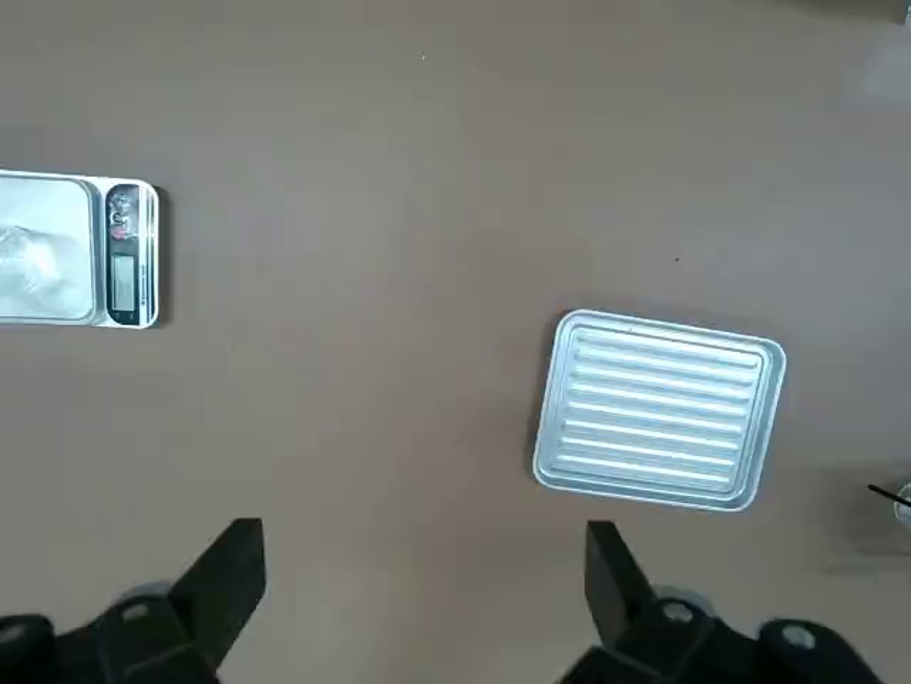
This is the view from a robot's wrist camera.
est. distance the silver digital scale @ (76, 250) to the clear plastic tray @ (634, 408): 60 cm.
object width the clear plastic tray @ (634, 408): 26 cm.
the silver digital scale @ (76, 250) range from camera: 55 cm.
